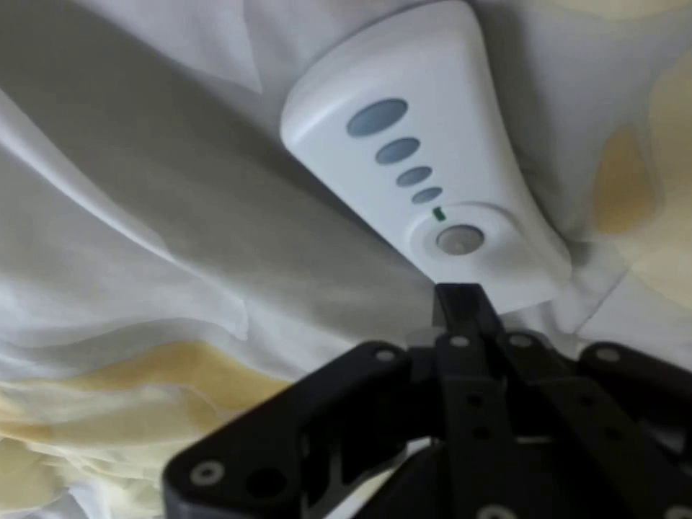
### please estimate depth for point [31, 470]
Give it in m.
It's roughly 0.418 m from the lens.

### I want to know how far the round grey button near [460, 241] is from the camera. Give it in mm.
Roughly 172 mm.

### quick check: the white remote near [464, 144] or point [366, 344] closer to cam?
Going with point [366, 344].

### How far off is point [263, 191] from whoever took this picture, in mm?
It's about 177 mm away.

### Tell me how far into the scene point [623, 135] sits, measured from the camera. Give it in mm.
I'd estimate 161 mm.

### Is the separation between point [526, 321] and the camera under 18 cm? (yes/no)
No.

